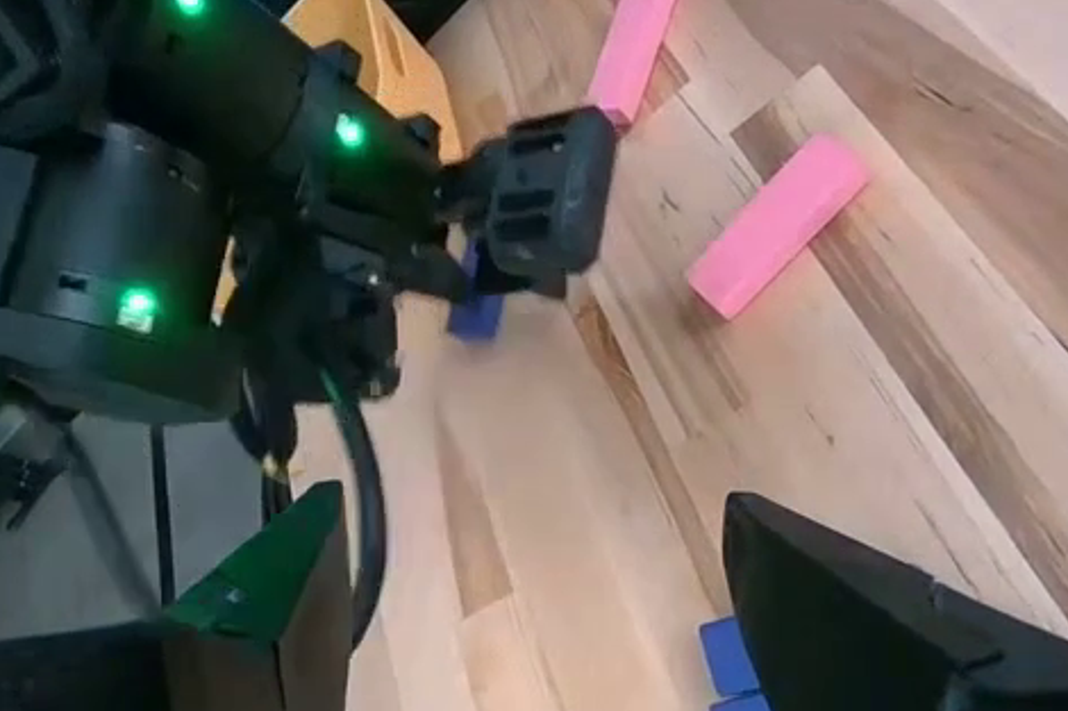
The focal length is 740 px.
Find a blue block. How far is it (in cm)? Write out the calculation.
Pixel: (730, 668)
Edges: (718, 620), (739, 694)
Size in pixels = √((739 - 718)² + (694 - 620)²) = 77 px
Physical size ≈ 2.5 cm
Depth = focal length × physical size / size in pixels = 740 × 2.5 / 77 = 24.0 cm
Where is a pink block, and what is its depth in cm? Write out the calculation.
Pixel: (816, 182)
Edges: (703, 297), (850, 150)
Size in pixels = √((850 - 703)² + (297 - 150)²) = 208 px
Physical size ≈ 7.5 cm
Depth = focal length × physical size / size in pixels = 740 × 7.5 / 208 = 26.7 cm
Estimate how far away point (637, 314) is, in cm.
33.0
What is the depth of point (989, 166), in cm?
25.7
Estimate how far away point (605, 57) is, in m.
0.363
